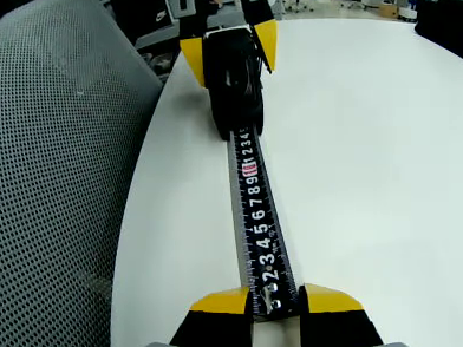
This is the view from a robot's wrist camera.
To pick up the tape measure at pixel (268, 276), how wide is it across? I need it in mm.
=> 25 mm
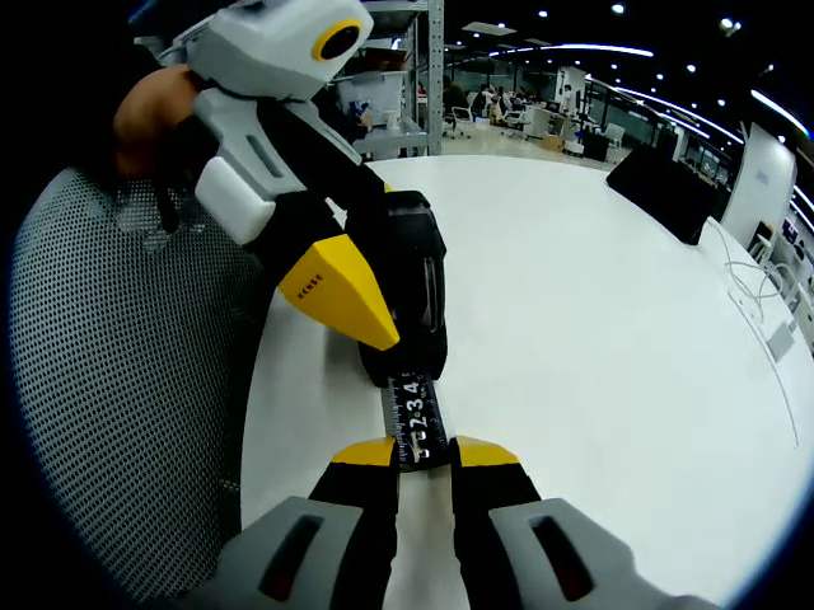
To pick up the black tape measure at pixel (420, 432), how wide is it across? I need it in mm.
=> 23 mm
